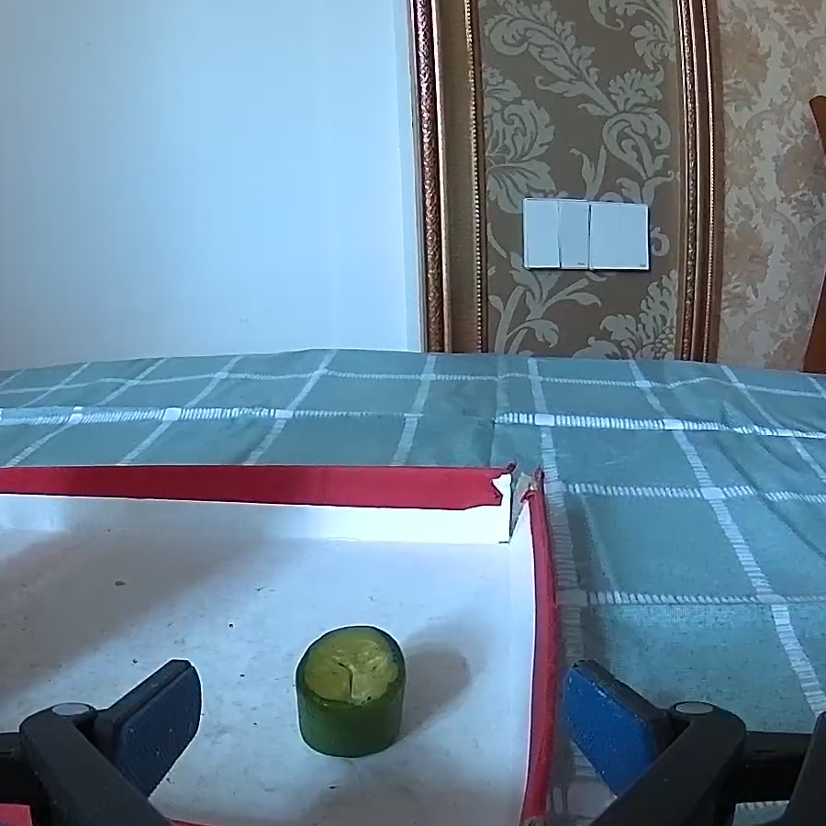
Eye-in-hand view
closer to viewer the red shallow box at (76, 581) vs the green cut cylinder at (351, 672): green cut cylinder
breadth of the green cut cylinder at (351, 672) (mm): 30
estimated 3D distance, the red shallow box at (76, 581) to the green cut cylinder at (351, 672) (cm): 16.4
